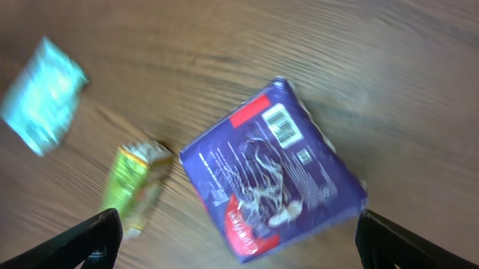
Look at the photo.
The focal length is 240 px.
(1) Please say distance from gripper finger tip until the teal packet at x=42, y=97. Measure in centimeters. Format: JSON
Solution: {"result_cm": 35.4}
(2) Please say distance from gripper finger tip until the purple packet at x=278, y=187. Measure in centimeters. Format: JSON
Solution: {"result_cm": 10.4}
